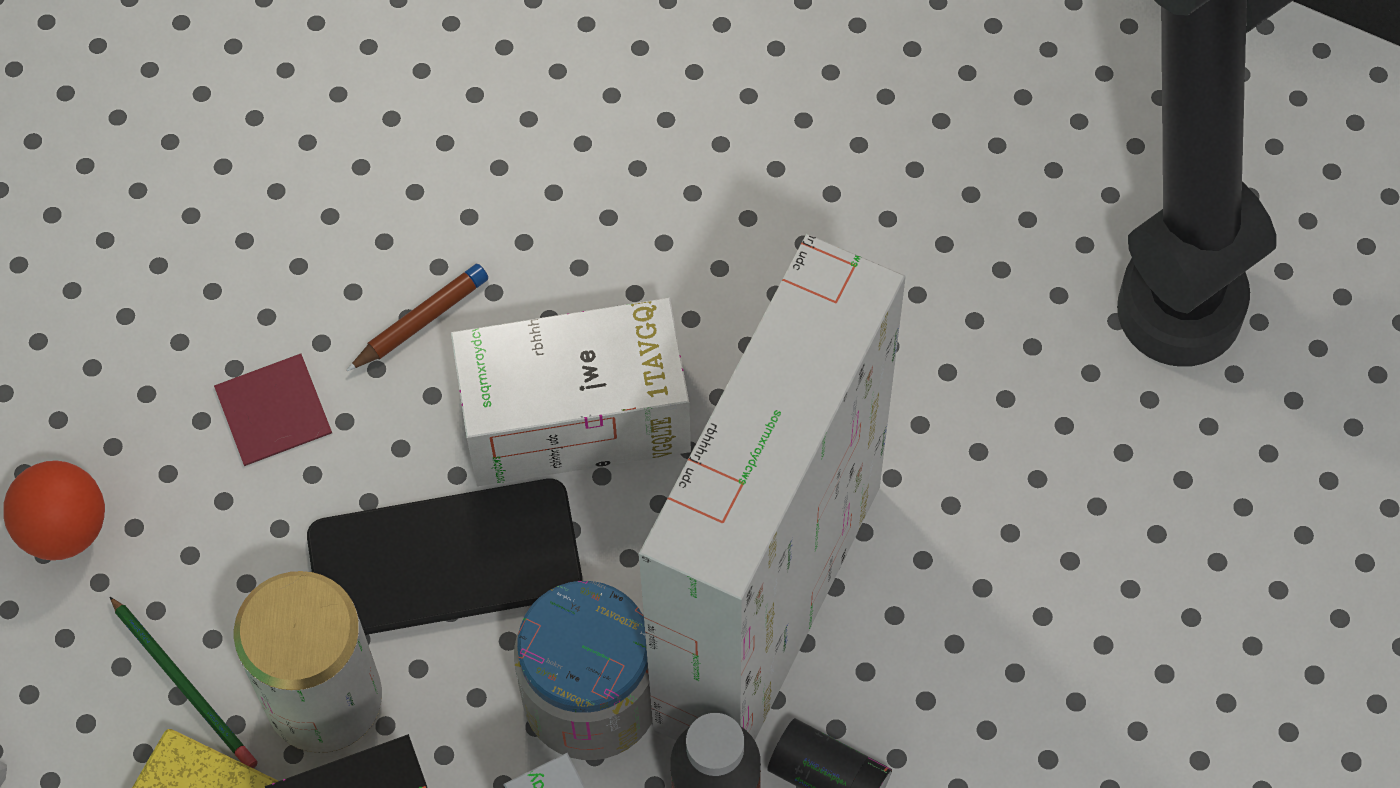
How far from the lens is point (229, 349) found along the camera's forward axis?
175.7 cm

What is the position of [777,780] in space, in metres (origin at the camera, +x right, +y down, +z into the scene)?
(0.043, 0.215, 1.648)

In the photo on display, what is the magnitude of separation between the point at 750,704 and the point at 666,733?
0.306 feet

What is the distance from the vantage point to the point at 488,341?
167.5cm

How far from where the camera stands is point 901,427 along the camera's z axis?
1.732 meters

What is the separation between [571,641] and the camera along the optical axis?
1.579 metres

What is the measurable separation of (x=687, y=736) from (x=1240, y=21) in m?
0.461

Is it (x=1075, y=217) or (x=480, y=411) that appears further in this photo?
(x=1075, y=217)

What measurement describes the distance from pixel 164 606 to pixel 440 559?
160mm

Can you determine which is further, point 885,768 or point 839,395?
point 885,768

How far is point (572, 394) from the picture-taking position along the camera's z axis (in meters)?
1.661

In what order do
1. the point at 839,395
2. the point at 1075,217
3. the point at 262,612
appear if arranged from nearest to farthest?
1. the point at 839,395
2. the point at 262,612
3. the point at 1075,217

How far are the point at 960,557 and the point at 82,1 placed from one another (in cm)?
65.3

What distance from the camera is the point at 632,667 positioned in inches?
61.94

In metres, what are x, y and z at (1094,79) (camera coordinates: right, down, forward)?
(0.243, -0.194, 1.824)

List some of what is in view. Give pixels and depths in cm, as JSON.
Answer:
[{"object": "box", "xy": [771, 493], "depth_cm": 141.2}, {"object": "pencil", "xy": [184, 684], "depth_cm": 166.6}]

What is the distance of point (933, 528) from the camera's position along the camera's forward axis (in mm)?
1707

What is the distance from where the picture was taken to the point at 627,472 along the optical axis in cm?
172.3
